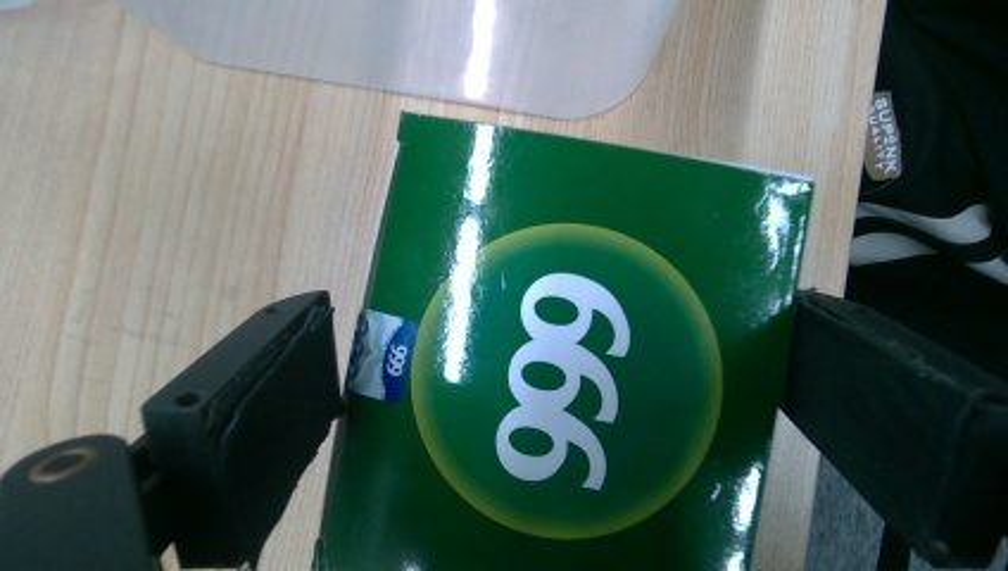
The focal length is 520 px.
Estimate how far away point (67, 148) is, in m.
0.182
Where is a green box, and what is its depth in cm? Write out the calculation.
Position in the image: (564, 377)
Edge pixels: (356, 338), (776, 408)
Size in pixels = √((776 - 356)² + (408 - 338)²) = 426 px
Real size ≈ 6.6 cm
Depth = focal length · real size / size in pixels = 520 · 6.6 / 426 = 8.1 cm
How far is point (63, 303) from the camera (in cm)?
17.9
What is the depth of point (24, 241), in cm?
18.1
